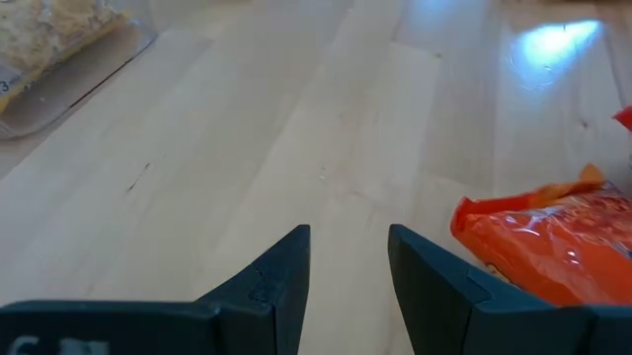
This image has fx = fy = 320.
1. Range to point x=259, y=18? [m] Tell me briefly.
0.297 m, roughly.
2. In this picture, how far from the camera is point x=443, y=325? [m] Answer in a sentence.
That's 0.068 m.
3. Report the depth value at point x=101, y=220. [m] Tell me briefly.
Approximately 0.180 m.
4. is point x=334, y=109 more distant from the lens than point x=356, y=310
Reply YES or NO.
YES
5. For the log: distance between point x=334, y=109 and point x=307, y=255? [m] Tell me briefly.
approx 0.164 m
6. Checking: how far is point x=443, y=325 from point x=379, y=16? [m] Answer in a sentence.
That's roughly 0.309 m.
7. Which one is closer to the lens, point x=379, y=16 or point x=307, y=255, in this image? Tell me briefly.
Point x=307, y=255, I think.
